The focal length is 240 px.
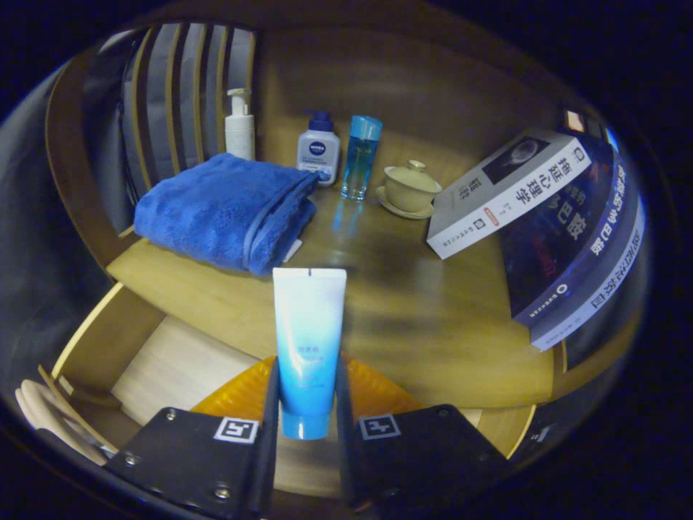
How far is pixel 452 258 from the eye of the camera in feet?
0.881

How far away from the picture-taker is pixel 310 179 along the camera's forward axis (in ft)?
0.822

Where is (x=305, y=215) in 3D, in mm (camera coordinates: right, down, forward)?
(-43, -55, 247)

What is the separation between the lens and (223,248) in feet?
0.542

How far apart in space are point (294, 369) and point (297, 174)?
9.13 inches

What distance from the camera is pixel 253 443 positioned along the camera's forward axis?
4.5 centimetres

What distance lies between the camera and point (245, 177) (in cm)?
21.5

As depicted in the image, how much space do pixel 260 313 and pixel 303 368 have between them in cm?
7.6

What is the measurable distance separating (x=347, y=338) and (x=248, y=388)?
3.65 inches

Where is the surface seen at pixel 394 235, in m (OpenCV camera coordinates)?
(0.058, -0.033, 0.280)

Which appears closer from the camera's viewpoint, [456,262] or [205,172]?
[205,172]

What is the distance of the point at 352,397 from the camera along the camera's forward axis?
0.275 feet

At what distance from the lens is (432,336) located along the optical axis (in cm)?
18.1

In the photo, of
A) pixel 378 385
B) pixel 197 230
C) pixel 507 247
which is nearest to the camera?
pixel 378 385

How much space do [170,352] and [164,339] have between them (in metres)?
0.023

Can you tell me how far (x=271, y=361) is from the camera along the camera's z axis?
0.121 meters

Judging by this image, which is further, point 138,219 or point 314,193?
point 314,193

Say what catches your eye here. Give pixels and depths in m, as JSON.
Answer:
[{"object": "white-and-blue plastic tube", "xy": [309, 339], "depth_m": 0.112}, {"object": "folded blue towel", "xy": [227, 209], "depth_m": 0.170}, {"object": "wooden worktop", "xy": [419, 303], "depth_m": 0.206}]
